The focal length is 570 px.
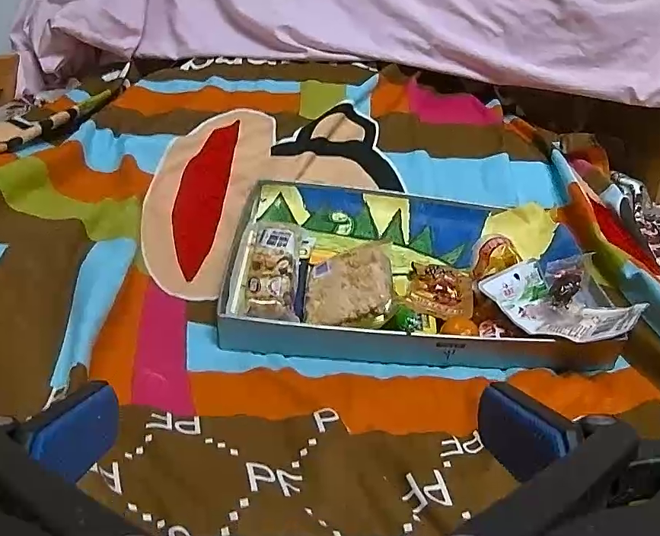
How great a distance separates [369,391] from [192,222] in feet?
0.929

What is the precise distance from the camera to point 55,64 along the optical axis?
80.3 centimetres

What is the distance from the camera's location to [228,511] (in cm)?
25.1

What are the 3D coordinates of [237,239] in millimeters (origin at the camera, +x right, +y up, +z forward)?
(-86, 27, 523)

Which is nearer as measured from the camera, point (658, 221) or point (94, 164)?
point (94, 164)

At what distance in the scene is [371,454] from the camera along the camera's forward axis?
1.040ft

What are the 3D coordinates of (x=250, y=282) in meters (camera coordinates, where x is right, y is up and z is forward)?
(-0.065, -0.012, 0.456)

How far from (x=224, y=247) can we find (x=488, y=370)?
277 millimetres

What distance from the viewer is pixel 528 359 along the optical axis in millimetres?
445

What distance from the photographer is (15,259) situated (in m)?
0.390

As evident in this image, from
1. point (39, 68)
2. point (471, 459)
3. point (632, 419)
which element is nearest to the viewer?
point (471, 459)

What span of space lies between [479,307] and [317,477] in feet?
0.845

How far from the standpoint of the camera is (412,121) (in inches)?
29.21

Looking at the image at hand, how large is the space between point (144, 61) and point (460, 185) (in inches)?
23.06

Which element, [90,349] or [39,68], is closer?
[90,349]

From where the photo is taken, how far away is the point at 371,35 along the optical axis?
82.3cm

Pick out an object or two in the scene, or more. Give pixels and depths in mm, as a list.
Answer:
- orange-red packet (442, 293): 513 mm
- shallow metal tray (418, 350): 436 mm
- white-and-green pouch (555, 304): 481 mm

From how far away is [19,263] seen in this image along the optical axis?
0.386 m
